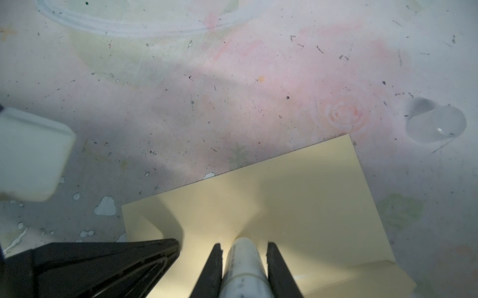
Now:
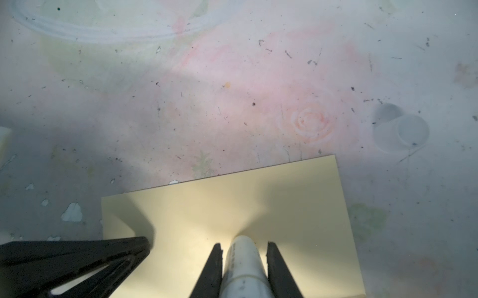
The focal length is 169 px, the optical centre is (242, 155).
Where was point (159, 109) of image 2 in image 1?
[192, 102]
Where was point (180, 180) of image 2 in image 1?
[217, 172]
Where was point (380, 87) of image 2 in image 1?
[411, 81]
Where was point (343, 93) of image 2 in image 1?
[375, 87]
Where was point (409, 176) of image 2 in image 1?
[442, 166]
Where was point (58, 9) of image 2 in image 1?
[86, 3]
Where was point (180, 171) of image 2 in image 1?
[216, 164]
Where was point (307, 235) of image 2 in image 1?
[346, 225]
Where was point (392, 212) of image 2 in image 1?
[427, 202]
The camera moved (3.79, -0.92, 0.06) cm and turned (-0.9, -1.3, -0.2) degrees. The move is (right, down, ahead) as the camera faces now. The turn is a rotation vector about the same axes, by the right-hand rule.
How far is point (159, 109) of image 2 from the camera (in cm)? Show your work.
Match in image 1: (192, 102)
Lens distortion: small
With the camera's turn undone = (192, 102) rotated by (0.9, 1.3, 0.2) degrees = (196, 99)
Parallax in x = 196 - 159 = 37 px
Pixels from centre = 196 - 242 = -46 px
Depth = (focal length × move right - pixels from centre × move ahead) / parallax = (169 × 3.79 - (-46) × 0.06) / 37 = (640.51 - (-2.76)) / 37 = 643.27 / 37 = 17.4 cm
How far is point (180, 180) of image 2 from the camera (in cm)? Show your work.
Match in image 1: (217, 172)
Lens distortion: small
With the camera's turn undone = (217, 172) rotated by (0.9, 1.3, 0.2) degrees = (221, 169)
Parallax in x = 221 - 180 = 41 px
Pixels from centre = 221 - 242 = -21 px
Depth = (focal length × move right - pixels from centre × move ahead) / parallax = (169 × 3.79 - (-21) × 0.06) / 41 = (640.51 - (-1.26)) / 41 = 641.77 / 41 = 15.7 cm
